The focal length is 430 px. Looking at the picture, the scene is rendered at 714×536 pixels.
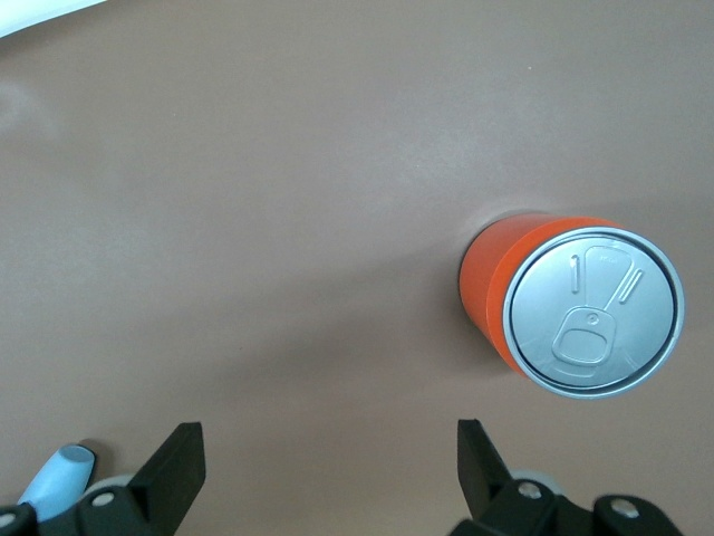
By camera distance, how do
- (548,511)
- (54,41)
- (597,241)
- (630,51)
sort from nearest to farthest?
(548,511) → (597,241) → (630,51) → (54,41)

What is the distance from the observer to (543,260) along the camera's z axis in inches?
15.84

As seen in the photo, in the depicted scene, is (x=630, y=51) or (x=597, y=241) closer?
(x=597, y=241)

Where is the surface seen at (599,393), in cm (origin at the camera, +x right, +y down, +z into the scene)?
(23.2, 12.0, 41.5)

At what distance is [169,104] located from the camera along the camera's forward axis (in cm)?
59.8

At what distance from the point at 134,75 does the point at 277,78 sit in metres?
0.201

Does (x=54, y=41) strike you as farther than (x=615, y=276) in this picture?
Yes

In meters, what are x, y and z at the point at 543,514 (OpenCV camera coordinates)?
(0.041, 0.055, 0.096)

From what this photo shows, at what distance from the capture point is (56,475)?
625mm

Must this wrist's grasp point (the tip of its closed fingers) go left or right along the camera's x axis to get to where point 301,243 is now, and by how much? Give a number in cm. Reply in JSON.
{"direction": "left", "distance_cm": 7.2}

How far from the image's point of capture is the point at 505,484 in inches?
4.46

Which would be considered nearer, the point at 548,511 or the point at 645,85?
the point at 548,511

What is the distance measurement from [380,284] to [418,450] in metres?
0.264

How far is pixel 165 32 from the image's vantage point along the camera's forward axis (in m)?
0.583

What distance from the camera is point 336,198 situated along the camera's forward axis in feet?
1.981

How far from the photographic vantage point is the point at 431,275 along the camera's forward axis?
0.613 metres

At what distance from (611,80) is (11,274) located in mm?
899

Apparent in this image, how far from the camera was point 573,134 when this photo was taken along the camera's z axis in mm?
571

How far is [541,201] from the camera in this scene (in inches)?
23.15

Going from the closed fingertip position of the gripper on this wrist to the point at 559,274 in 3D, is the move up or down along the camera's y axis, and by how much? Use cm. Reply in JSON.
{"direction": "up", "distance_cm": 5.6}

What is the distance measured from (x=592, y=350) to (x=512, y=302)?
0.090m

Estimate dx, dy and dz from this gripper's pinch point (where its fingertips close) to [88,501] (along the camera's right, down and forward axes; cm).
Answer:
(-5.8, -0.1, -5.6)

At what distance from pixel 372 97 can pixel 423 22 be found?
115 mm

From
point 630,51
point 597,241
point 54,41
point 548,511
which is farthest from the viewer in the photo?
point 54,41

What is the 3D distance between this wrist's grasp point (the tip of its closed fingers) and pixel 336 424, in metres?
0.525

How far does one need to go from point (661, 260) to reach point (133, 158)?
2.155ft

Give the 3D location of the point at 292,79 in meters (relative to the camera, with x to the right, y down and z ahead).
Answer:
(-0.091, -0.257, 0.582)
